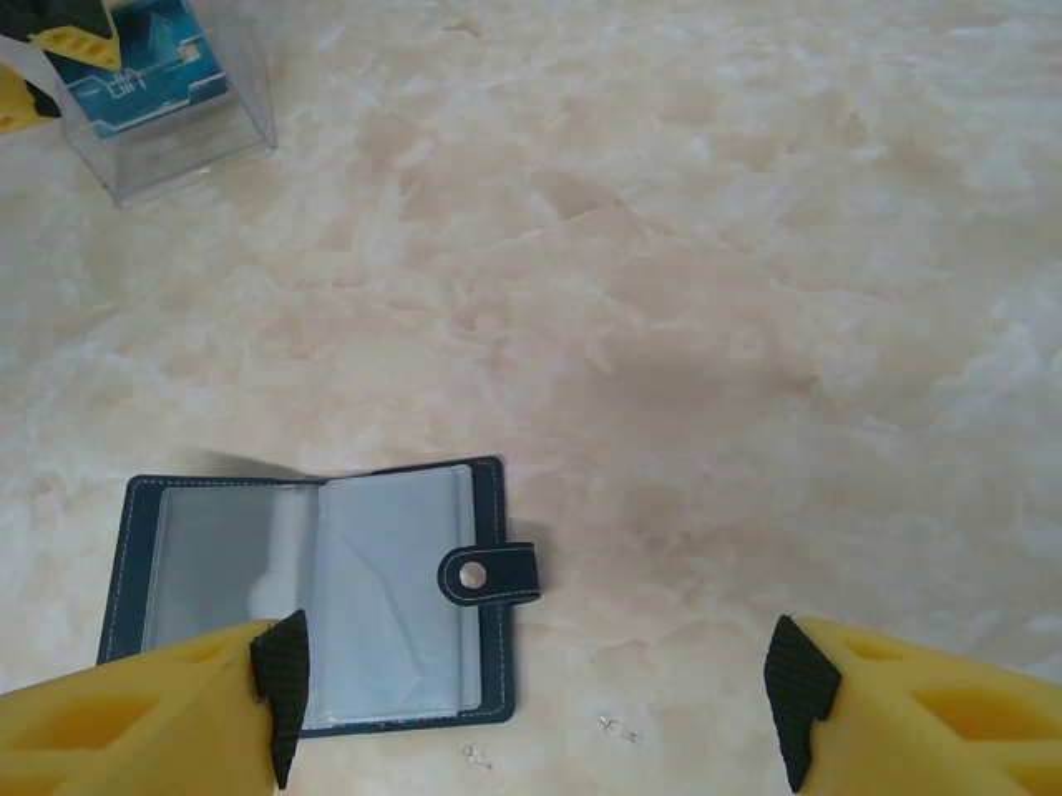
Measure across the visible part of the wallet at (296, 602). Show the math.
Physical span ≈ 16.8 cm
Edges: (107, 613), (538, 588)
Apparent span = √((538 - 107)² + (613 - 588)²) = 432 px
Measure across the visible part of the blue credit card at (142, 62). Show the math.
Physical span ≈ 8.3 cm
Edges: (74, 97), (200, 34)
Apparent span = √((200 - 74)² + (97 - 34)²) = 141 px
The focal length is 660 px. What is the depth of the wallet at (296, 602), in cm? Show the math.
Depth = focal length · physical span / apparent span = 660 · 16.8 / 432 = 25.7 cm
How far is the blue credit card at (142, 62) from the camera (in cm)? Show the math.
Depth = focal length · physical span / apparent span = 660 · 8.3 / 141 = 38.9 cm
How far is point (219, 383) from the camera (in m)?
0.330
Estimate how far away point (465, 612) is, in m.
0.248
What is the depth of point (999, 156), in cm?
29.7
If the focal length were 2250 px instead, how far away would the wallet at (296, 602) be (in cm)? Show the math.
Depth = focal length · physical span / apparent span = 2250 · 16.8 / 432 = 87.5 cm
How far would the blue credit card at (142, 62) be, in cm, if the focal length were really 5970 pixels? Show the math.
Depth = focal length · physical span / apparent span = 5970 · 8.3 / 141 = 351.4 cm
